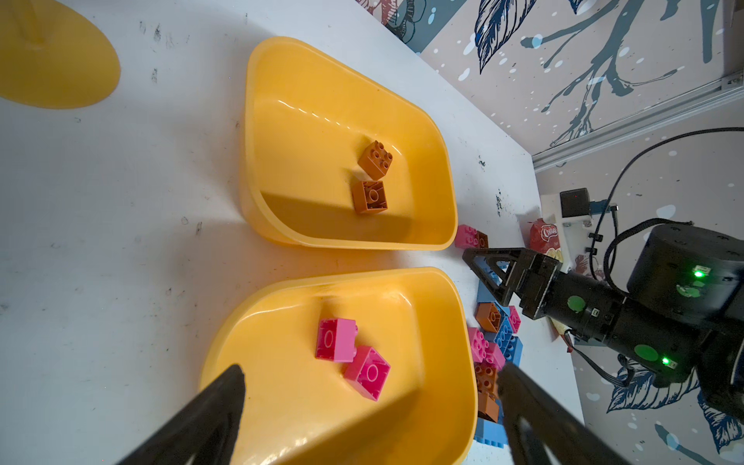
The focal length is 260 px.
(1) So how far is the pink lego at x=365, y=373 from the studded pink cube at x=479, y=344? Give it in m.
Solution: 0.205 m
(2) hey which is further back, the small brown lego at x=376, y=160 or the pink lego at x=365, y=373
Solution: The small brown lego
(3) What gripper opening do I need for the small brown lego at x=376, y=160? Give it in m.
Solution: 0.036 m
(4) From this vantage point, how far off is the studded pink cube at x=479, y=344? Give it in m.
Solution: 0.365 m
